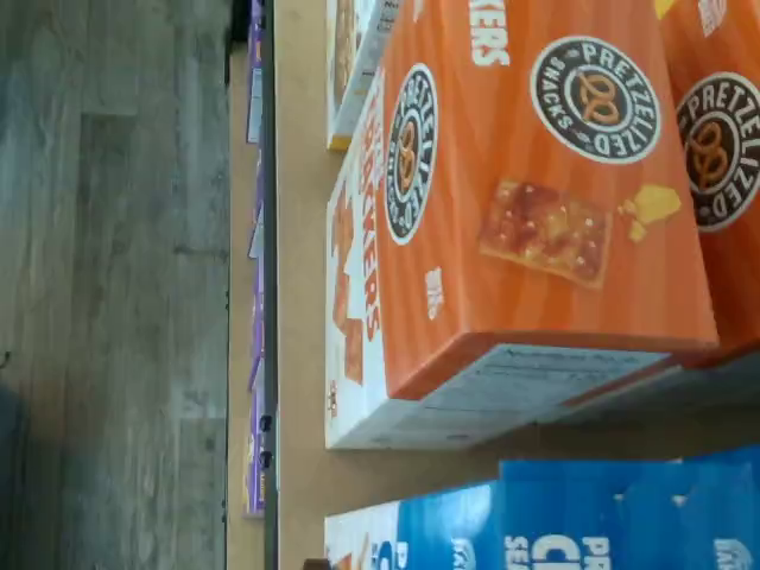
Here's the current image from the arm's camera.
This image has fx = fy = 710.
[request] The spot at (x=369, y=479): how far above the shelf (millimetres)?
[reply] 0 millimeters
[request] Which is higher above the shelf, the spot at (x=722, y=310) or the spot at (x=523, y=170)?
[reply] The spot at (x=523, y=170)
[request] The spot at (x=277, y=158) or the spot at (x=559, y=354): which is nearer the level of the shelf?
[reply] The spot at (x=277, y=158)
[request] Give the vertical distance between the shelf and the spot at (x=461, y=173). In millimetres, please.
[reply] 207 millimeters
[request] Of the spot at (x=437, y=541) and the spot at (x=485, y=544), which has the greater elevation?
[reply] The spot at (x=485, y=544)
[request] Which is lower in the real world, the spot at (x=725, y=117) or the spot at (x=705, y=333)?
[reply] The spot at (x=725, y=117)
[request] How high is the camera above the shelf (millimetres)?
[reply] 364 millimeters
